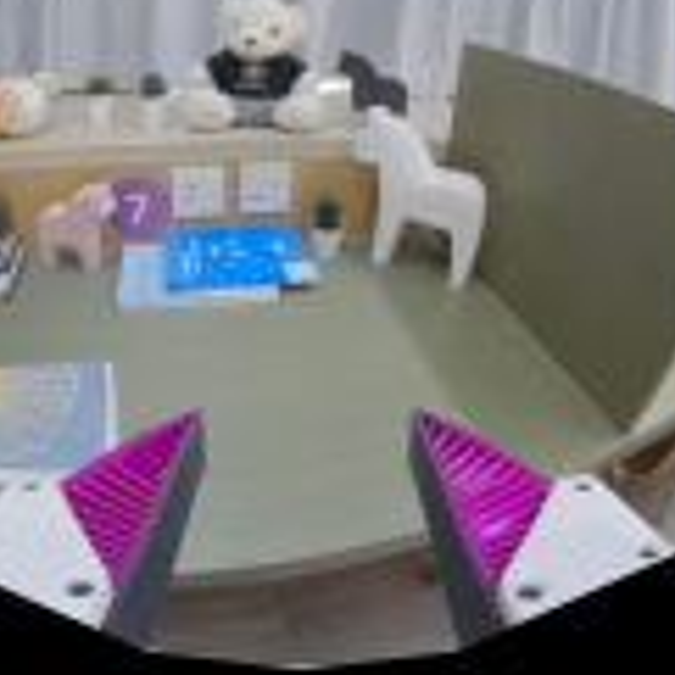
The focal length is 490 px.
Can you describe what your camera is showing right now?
My gripper's two magenta and grey fingers are open over a green desk with books, horse-shaped figures and a small potted plant, with a teddy bear on a ledge behind it.
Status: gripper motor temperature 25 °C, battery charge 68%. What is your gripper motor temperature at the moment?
My gripper motor temperature is 25 °C.
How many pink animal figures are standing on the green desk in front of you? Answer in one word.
One
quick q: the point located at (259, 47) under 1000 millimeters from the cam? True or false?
True
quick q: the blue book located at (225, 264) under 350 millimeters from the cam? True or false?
False
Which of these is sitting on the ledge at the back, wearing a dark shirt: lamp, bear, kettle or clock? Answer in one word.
Bear
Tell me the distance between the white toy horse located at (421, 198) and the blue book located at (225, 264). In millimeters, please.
Roughly 332 millimeters
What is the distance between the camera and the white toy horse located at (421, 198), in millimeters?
Roughly 758 millimeters
